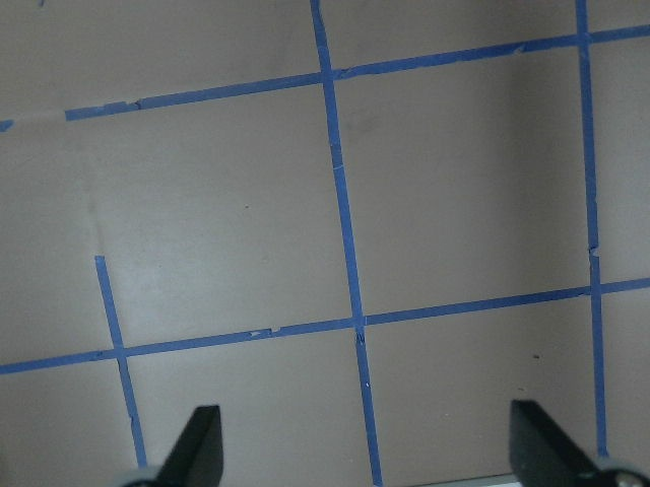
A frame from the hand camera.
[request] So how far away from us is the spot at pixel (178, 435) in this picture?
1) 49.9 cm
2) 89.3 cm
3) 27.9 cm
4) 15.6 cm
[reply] 1
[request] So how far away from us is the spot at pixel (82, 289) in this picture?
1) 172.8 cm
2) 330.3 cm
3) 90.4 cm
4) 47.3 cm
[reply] 4
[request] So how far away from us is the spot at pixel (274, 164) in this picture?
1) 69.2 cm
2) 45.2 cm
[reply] 2
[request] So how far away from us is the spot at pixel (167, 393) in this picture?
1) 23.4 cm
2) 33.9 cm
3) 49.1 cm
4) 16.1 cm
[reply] 3
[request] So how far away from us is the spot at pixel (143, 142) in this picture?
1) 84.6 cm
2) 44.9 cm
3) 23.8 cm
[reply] 2
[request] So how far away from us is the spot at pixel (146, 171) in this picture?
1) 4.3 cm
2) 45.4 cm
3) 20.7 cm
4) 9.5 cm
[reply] 2
